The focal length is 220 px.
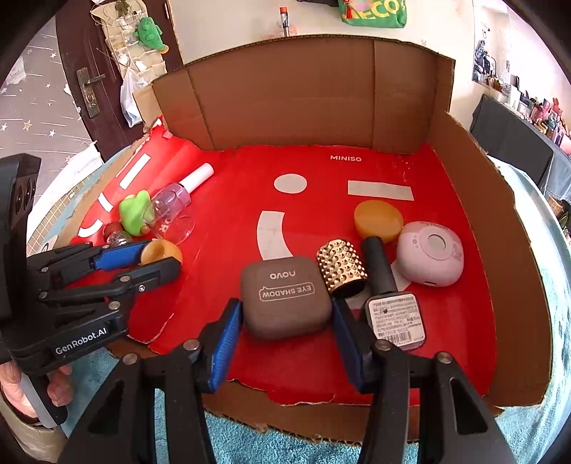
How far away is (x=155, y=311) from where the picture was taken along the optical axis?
139 millimetres

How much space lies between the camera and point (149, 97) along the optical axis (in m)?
0.201

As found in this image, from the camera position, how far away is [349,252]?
0.412ft

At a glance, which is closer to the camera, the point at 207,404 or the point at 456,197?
the point at 207,404

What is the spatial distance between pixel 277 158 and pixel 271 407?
0.768ft

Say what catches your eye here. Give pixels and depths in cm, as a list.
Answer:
- brown square eyeshadow case (284, 300): 10.8 cm
- white label (393, 311): 10.3 cm
- gold studded cap (341, 268): 11.9 cm
- amber round soap (378, 218): 14.7 cm

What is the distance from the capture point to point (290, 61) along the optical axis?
0.536 feet

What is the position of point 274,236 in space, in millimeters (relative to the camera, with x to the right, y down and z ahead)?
(-9, -9, 167)

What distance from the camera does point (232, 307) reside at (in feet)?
0.341

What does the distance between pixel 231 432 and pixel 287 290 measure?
95 millimetres

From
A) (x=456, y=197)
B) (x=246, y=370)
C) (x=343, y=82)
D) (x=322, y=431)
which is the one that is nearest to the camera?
(x=322, y=431)

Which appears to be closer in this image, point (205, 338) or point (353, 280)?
point (205, 338)

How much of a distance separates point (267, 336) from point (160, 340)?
8.1 centimetres

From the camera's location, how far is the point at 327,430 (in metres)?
0.061

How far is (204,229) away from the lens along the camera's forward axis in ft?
0.598

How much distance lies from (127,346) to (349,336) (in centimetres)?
13.2

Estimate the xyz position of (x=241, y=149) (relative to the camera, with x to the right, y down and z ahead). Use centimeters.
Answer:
(-5.8, -12.8, 25.9)

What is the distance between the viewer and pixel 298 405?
0.274 ft
